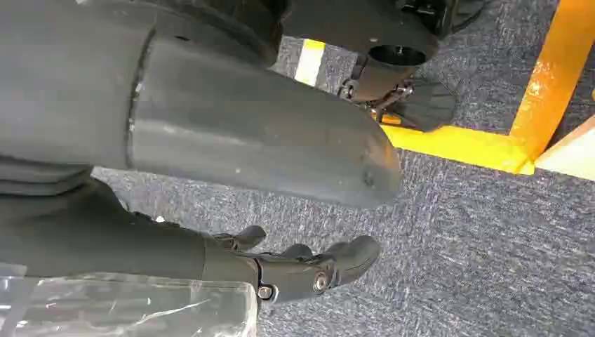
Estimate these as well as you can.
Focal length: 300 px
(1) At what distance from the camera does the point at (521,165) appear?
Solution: 49.2 centimeters
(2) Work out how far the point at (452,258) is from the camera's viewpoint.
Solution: 53.9 centimeters
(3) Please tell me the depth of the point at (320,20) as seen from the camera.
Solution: 20.2 centimeters
